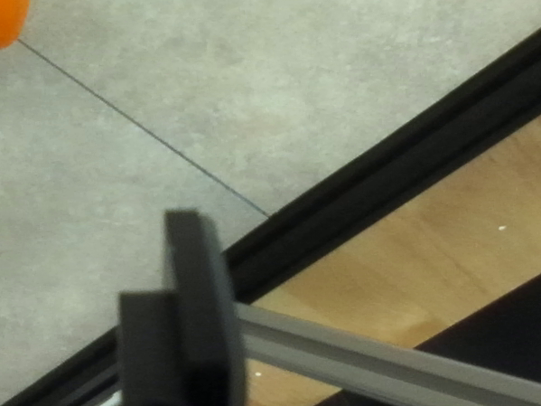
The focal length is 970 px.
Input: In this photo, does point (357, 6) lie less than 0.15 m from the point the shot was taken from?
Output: no
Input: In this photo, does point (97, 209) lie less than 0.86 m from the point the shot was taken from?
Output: yes
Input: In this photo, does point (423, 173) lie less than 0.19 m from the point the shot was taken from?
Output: no
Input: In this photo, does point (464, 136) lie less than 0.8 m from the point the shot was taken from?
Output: yes
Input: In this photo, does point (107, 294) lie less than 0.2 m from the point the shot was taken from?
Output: no
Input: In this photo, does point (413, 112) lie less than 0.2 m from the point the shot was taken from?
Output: no
